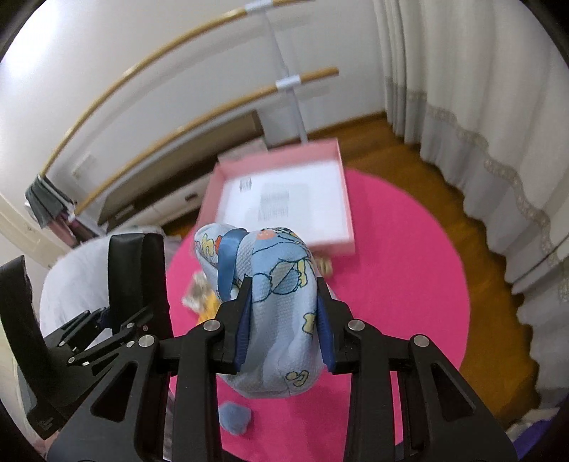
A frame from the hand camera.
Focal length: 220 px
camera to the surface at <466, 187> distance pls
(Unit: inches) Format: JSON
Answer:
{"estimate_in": 33.9}
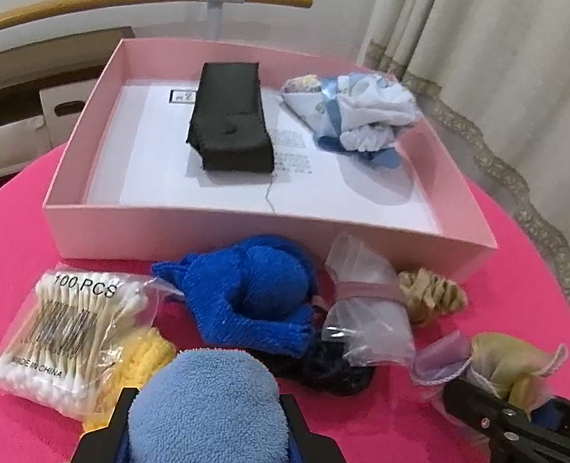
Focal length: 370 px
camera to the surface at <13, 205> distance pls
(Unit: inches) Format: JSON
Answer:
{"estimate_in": 9.0}
